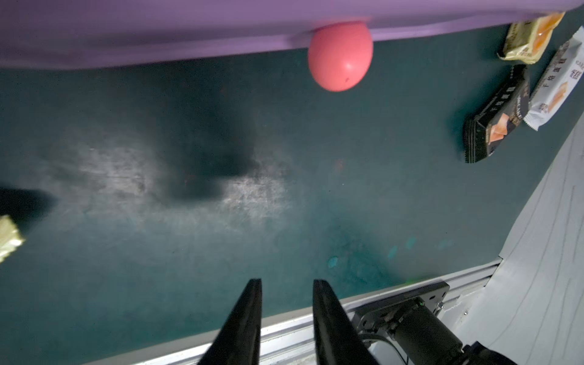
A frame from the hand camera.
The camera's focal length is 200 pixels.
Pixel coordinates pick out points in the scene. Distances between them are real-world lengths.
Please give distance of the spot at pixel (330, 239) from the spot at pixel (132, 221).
The spot at pixel (330, 239) and the spot at pixel (132, 221) are 0.143m apart.
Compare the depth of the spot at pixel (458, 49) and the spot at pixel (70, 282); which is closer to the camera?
Looking at the spot at pixel (458, 49) and the spot at pixel (70, 282), what sits nearer the lens is the spot at pixel (70, 282).
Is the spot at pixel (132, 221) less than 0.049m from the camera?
No
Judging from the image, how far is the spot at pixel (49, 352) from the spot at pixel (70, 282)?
The spot at pixel (49, 352) and the spot at pixel (70, 282) are 0.051m apart.
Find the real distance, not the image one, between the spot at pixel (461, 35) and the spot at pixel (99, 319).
The distance separating the spot at pixel (461, 35) and the spot at pixel (99, 319) is roughly 0.303m.
